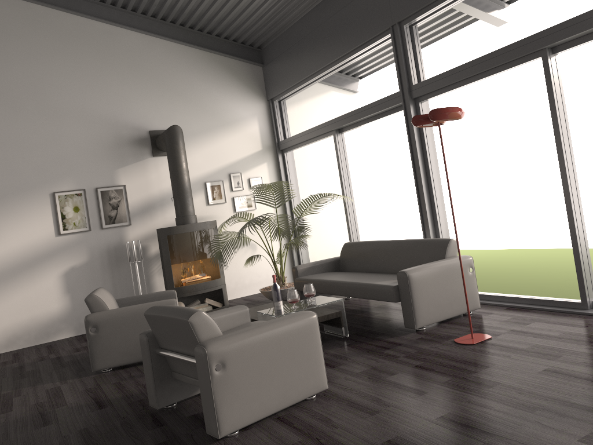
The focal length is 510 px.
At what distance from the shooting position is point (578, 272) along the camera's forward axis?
4274 mm

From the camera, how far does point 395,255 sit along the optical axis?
17.9ft

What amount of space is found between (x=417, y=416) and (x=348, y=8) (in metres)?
5.04

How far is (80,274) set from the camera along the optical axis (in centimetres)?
688

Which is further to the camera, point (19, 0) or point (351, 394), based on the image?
point (19, 0)

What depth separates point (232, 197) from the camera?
804cm

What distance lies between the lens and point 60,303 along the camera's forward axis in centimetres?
673

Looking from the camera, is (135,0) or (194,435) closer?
(194,435)

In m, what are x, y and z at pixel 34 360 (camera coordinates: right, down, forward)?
(-2.90, 1.74, 5.67)

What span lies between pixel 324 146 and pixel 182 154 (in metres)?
2.82

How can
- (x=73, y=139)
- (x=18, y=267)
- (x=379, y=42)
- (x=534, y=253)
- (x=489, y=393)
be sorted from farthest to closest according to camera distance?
(x=534, y=253) → (x=73, y=139) → (x=18, y=267) → (x=379, y=42) → (x=489, y=393)

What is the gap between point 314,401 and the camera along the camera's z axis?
3.19 metres

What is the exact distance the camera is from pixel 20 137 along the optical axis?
668 centimetres

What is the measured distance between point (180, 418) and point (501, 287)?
3967mm

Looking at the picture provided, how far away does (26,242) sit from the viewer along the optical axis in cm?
661

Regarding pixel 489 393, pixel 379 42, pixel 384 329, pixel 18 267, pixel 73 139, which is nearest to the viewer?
pixel 489 393

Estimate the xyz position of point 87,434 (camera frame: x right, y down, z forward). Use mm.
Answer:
(-1312, 1455, 3225)

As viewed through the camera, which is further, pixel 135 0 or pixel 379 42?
pixel 135 0

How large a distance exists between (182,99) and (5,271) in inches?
133

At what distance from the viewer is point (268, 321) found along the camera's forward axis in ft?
10.3

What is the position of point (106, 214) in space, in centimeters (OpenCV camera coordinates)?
(-262, 17, 710)

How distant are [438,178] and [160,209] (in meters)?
3.99

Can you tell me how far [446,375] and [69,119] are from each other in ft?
19.5
